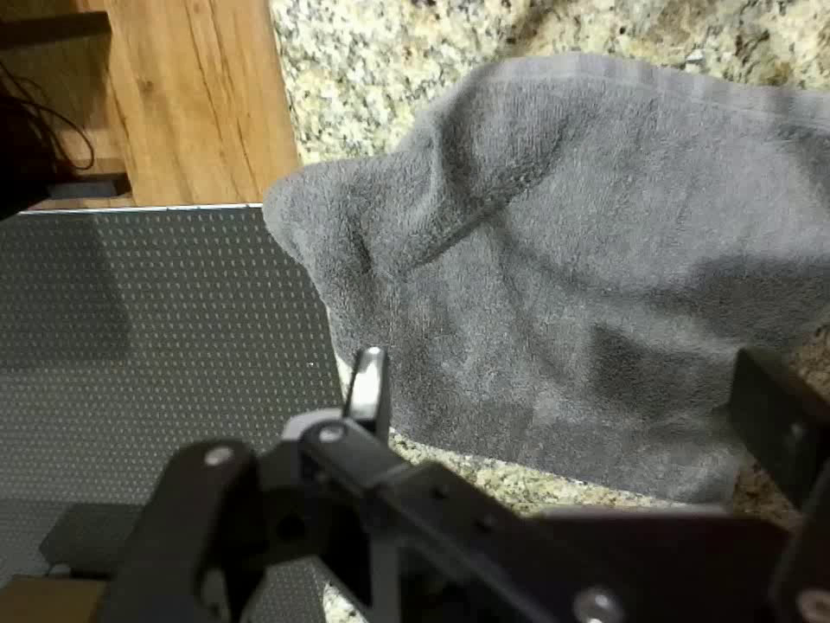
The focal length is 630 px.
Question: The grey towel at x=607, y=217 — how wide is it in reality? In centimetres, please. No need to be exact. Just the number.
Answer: 36

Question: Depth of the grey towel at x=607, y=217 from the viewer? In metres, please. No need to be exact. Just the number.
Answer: 0.37

